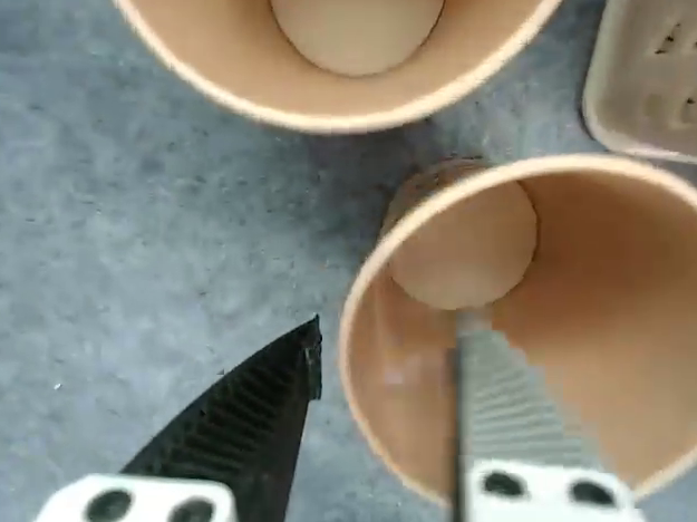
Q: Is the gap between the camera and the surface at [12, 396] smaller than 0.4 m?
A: Yep
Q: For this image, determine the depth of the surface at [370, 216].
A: The surface at [370, 216] sits 0.176 m from the camera.
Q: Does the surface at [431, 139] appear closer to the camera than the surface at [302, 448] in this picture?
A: Yep
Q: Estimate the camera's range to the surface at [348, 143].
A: The surface at [348, 143] appears at a camera distance of 0.168 m.
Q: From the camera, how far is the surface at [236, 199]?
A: The photo places the surface at [236, 199] at a depth of 0.175 m.
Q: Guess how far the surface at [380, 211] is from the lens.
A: Seen from the camera, the surface at [380, 211] lies at a depth of 0.175 m.
